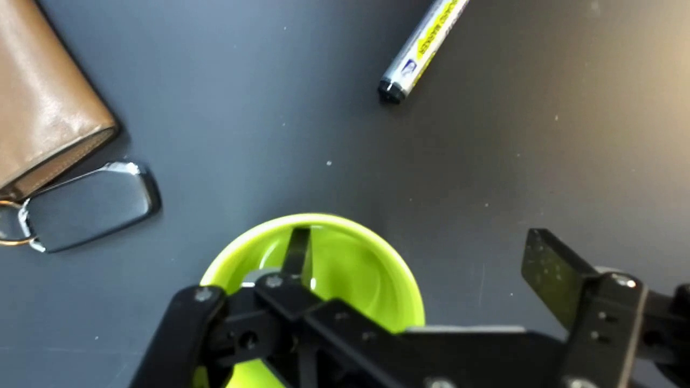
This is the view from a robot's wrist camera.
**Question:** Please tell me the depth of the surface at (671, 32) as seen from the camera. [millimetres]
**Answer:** roughly 253 mm

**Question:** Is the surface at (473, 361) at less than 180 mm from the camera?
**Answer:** yes

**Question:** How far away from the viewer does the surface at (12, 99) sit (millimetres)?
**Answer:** roughly 210 mm

